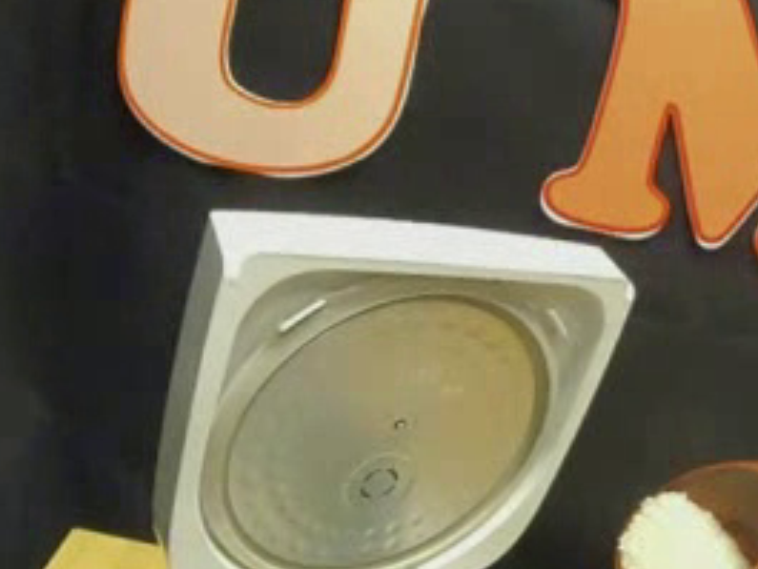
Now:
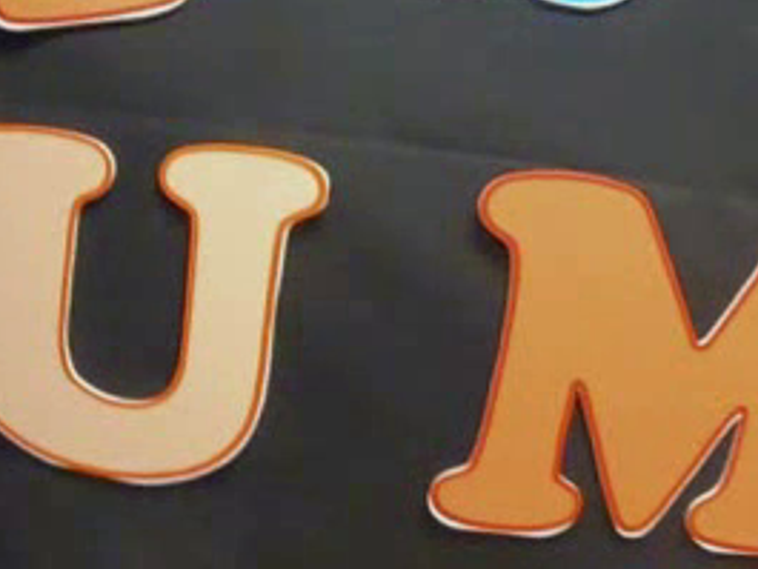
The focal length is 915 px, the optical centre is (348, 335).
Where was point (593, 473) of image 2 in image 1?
[680, 186]
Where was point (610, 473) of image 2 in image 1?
[694, 188]
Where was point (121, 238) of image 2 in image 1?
out of view
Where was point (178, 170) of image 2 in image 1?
out of view
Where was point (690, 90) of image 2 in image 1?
out of view
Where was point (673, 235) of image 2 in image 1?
out of view
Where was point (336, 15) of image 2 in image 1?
out of view
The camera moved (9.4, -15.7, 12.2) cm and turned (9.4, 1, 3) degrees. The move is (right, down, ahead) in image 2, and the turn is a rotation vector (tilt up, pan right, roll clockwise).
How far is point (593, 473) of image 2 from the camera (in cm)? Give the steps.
Match in image 1: (680, 186)
Lens distortion: too large to triangulate
Depth by eye ≈ 70.1 cm
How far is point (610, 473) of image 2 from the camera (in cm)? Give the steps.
Match in image 1: (694, 188)
Lens distortion: too large to triangulate
Depth by eye ≈ 69.8 cm
